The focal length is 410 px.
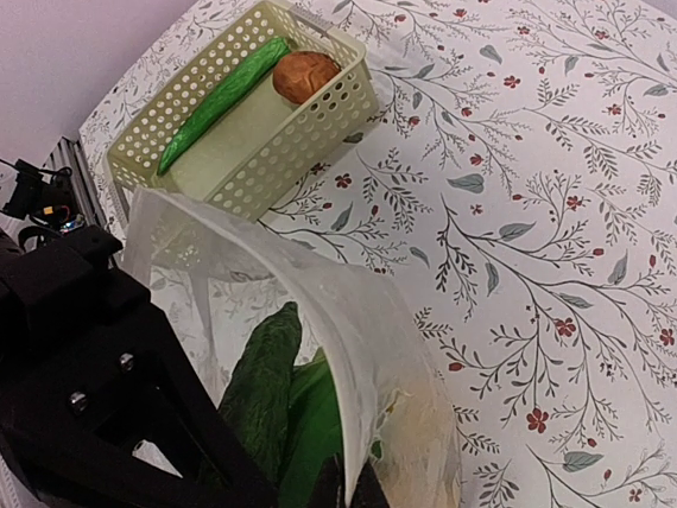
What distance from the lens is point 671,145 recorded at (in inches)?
10.90

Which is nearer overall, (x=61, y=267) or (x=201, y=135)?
(x=61, y=267)

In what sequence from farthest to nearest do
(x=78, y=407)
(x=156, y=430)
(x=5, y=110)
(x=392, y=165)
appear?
(x=5, y=110) > (x=392, y=165) > (x=156, y=430) > (x=78, y=407)

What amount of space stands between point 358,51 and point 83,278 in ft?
1.014

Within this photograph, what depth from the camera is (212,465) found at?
4.32 inches

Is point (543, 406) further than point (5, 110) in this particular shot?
No

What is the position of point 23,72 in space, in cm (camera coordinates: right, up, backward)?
(-59.7, 34.7, -55.4)

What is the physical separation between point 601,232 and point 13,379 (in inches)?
14.67

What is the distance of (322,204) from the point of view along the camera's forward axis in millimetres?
395

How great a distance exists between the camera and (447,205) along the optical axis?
0.346m

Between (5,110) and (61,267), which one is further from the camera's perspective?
(5,110)

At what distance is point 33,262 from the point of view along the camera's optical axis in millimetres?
94

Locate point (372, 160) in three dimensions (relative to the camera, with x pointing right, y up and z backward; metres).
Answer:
(0.033, 0.091, -0.388)

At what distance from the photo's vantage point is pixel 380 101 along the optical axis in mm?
406

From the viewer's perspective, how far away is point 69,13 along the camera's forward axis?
0.543 metres

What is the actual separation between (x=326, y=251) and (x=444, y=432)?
7.59 inches

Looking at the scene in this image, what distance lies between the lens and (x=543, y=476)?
249 mm

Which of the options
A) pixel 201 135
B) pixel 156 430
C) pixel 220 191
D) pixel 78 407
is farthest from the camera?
pixel 201 135

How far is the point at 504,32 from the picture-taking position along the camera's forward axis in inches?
14.84

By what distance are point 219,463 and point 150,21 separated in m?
0.842

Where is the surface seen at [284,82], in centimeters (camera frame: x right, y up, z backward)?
(-5.8, 18.3, -40.4)

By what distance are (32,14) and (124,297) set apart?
0.757 m

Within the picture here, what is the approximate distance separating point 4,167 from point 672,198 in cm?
78.1
